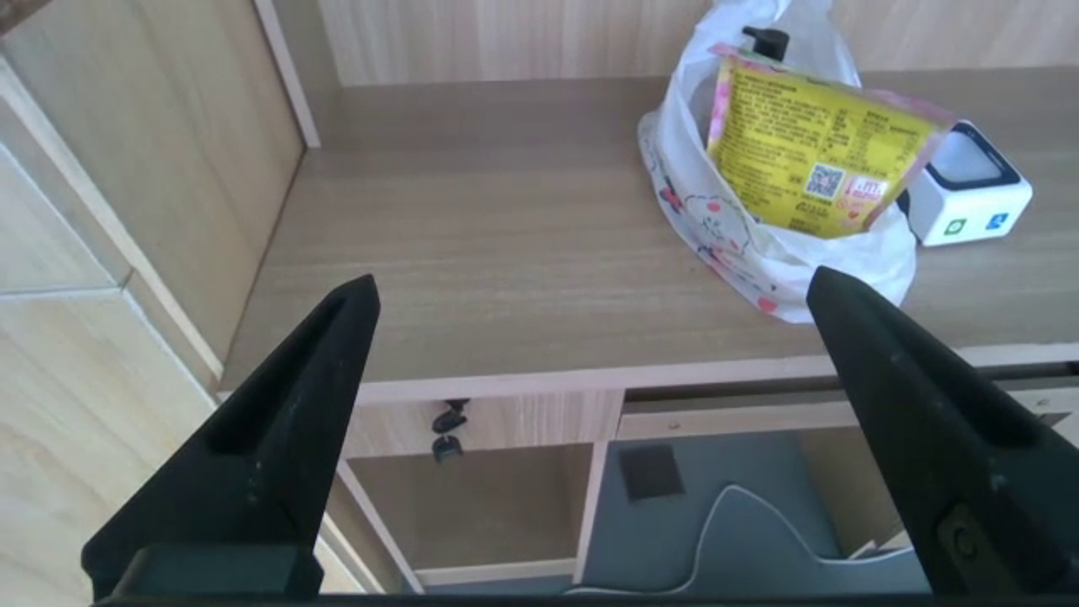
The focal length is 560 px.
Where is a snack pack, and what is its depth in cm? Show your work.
Location: (821, 144)
Edge pixels: (710, 124), (908, 180)
Apparent span = √((908 - 710)² + (180 - 124)²) = 206 px
Real span ≈ 14.6 cm
Distance from the camera = focal length · real span / apparent span = 560 · 14.6 / 206 = 39.7 cm
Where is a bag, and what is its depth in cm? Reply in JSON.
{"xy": [766, 258], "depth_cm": 40.2}
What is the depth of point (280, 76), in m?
0.526
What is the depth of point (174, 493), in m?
0.076
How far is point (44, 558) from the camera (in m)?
0.583
